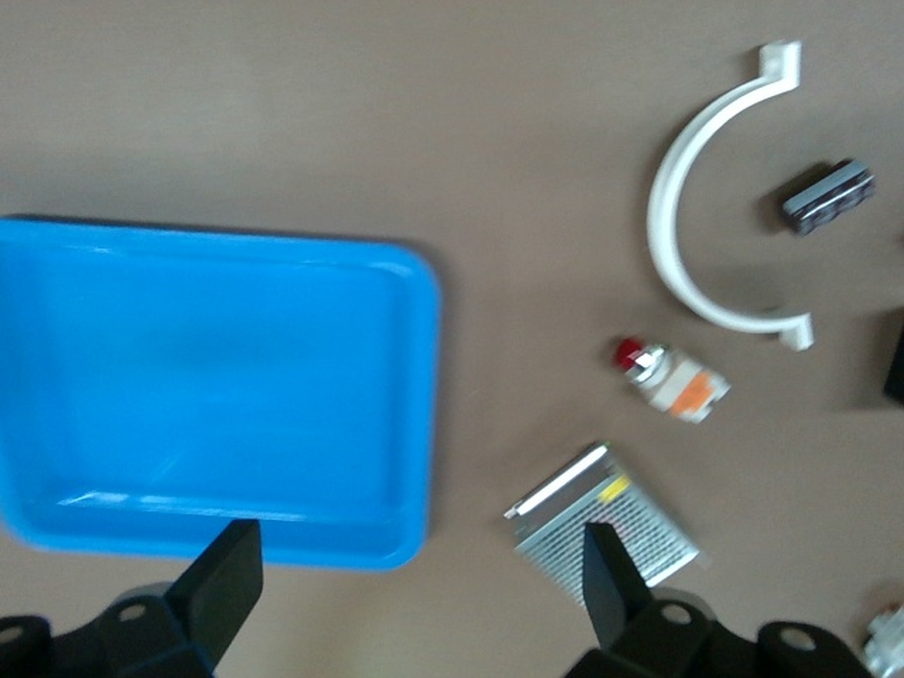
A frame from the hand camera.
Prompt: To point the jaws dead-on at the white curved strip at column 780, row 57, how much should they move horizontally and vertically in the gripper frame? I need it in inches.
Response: The gripper should go 7.8 inches to the right and 8.5 inches up.

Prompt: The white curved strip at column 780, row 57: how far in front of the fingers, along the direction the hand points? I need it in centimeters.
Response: Approx. 17.1 centimeters.

